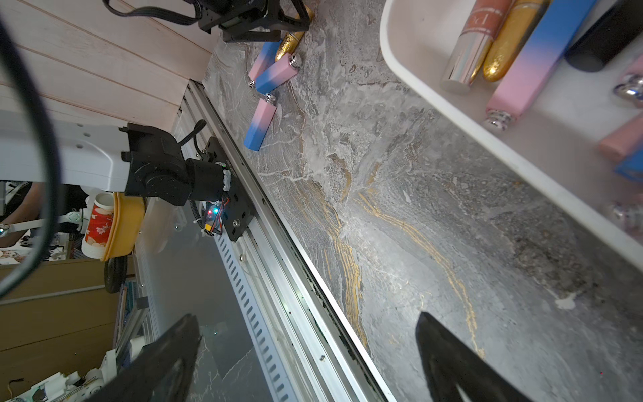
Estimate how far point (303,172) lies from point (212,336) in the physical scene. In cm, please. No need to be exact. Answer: Just about 32cm.
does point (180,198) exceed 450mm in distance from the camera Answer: no
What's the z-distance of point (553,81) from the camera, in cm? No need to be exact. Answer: Roughly 15cm from the viewpoint.
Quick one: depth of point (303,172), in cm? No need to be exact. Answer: Roughly 29cm.
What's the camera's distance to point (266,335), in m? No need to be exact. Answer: The camera is 0.30m from point (266,335).
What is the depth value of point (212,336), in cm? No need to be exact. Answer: Point (212,336) sits about 39cm away.
